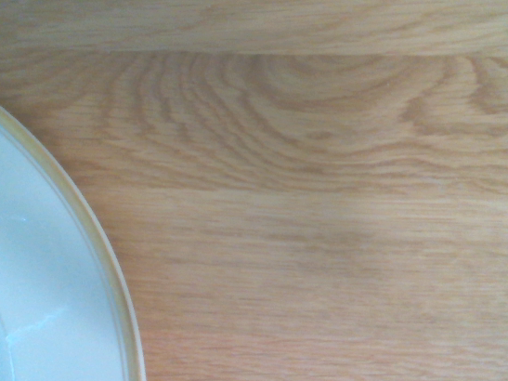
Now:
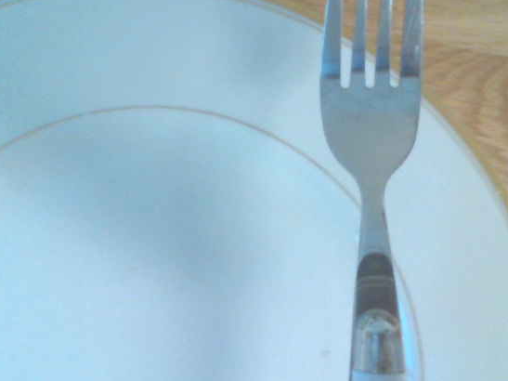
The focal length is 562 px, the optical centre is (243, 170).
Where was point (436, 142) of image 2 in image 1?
[4, 159]
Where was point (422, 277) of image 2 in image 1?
[8, 298]
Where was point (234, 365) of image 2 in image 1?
out of view
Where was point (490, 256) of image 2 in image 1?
[67, 270]
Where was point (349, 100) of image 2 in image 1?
out of view
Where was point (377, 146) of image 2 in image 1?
out of view
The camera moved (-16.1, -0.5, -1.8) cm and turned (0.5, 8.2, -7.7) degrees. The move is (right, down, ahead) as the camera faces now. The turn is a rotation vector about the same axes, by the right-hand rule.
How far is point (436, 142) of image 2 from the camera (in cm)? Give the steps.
Same point in image 1: (4, 159)
Lens distortion: small
Without the rotation = (4, 159) rotated by (-0.5, -8.2, 7.7) degrees = (-94, 123)
Parallax in x = -94 − 436 = -530 px
Pixels from centre = -94 − 243 = -337 px
Depth = (focal length × move right − pixels from centre × move ahead) / parallax = (562 × (-16.1) − (-337) × (-1.8)) / (-530) = (-9048.2 − 606.6) / (-530) = -9654.8 / (-530) = 18.2 cm
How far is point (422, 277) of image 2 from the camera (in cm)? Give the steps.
Same point in image 1: (8, 298)
Lens distortion: small
Without the rotation = (8, 298) rotated by (-0.5, -8.2, 7.7) degrees = (-111, 272)
Parallax in x = -111 − 422 = -533 px
Pixels from centre = -111 − 243 = -354 px
Depth = (focal length × move right − pixels from centre × move ahead) / parallax = (562 × (-16.1) − (-354) × (-1.8)) / (-533) = (-9048.2 − 637.2) / (-533) = -9685.4 / (-533) = 18.2 cm
